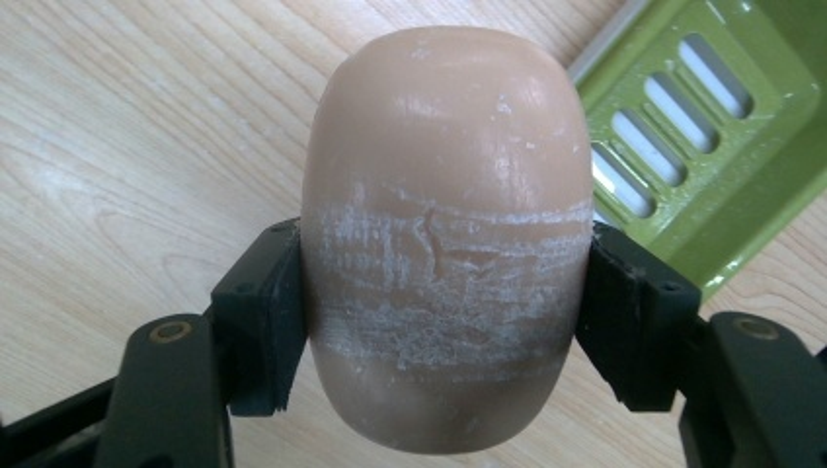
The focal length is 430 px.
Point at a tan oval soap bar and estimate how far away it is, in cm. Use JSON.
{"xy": [445, 203], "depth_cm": 6.8}
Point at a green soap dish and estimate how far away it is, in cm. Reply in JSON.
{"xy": [699, 73], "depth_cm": 16.2}
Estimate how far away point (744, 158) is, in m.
0.170
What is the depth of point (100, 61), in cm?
15.3
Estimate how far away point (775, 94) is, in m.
0.165
